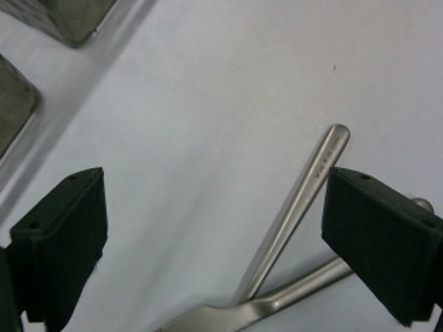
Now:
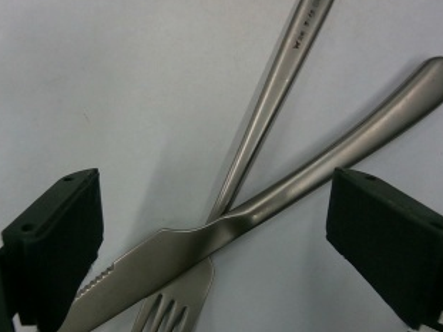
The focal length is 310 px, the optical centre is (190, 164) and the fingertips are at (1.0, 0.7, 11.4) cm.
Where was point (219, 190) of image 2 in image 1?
[250, 277]
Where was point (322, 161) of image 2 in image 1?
[329, 268]
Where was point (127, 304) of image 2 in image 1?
out of view
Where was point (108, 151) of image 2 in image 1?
[167, 234]
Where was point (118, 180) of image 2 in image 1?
[170, 258]
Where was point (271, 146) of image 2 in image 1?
[293, 247]
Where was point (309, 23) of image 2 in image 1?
[327, 160]
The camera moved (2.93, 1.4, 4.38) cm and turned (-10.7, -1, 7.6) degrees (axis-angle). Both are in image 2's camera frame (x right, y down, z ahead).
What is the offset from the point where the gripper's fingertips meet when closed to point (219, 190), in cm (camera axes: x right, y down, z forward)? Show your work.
In image 1: (250, 277)
Lens distortion: small
Corrected for the turn = (250, 277) rotated by (10.7, 1, -7.6) degrees = (263, 207)
Shift in x = 263 − 219 = 44 px
Pixels from centre = 263 − 190 = 73 px
Depth = (focal length × move right − pixels from centre × move ahead) ÷ shift = (310 × 2.93 − 73 × 4.38) ÷ 44 = (908.3 − 319.74) ÷ 44 = 588.56 ÷ 44 = 13.4 cm
Right of the camera = (x − centre x) × depth ÷ focal length = (219 − 190) × 13.4 ÷ 310 = 1.3 cm
Down from the camera = (y − centre y) × depth ÷ focal length = (190 − 164) × 13.4 ÷ 310 = 1.1 cm
Offset = (right, down, depth) − fingertips = (1.3, 1.1, 13.4) − (1.0, 0.7, 11.4) = (0.3, 0.4, 2.0) cm
Would closing now pinch that exact spot? no
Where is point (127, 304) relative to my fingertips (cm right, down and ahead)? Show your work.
In image 1: out of view, so can't triangulate
Estimated depth ≈ 13.1 cm
Right of the camera = (x − centre x) × depth ÷ focal length = (127 − 190) × 13.1 ÷ 310 = -2.7 cm
Down from the camera = (y − centre y) × depth ÷ focal length = (304 − 164) × 13.1 ÷ 310 = 5.9 cm
Offset = (right, down, depth) − fingertips = (-2.7, 5.9, 13.1) − (1.0, 0.7, 11.4) = (-3.7, 5.2, 1.7) cm
Would closing now pinch that exact spot? no
